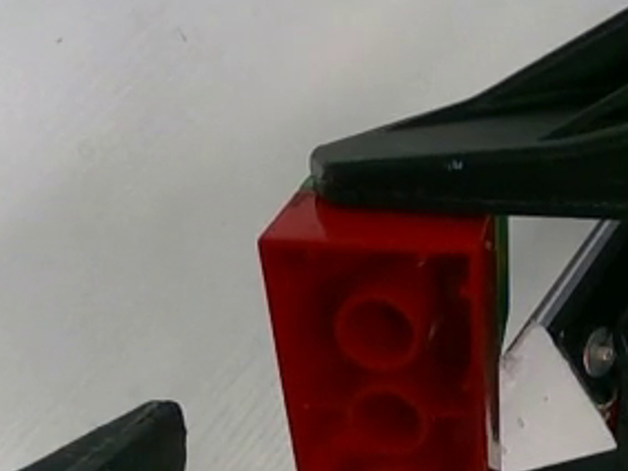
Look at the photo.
Question: the depth at the spot at pixel (302, 225), in centimetres? Roughly is fine. Answer in a sentence.
Answer: The spot at pixel (302, 225) sits 13 centimeters from the camera.

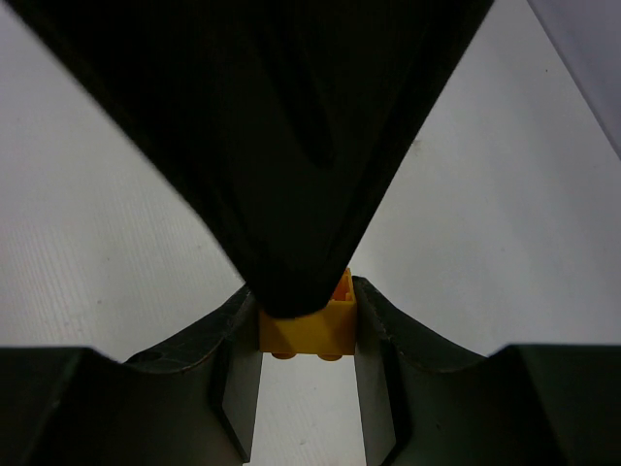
Question: the depth at the spot at pixel (361, 261), in centimetres? Roughly is fine. Answer in a sentence.
Answer: The spot at pixel (361, 261) sits 36 centimeters from the camera.

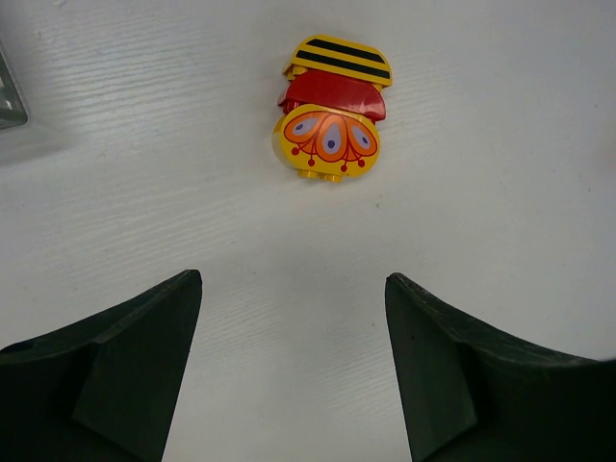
Question: the depth at the spot at pixel (262, 135), in centimetres? Roughly is fine. Answer in a sentence.
Answer: The spot at pixel (262, 135) sits 24 centimeters from the camera.

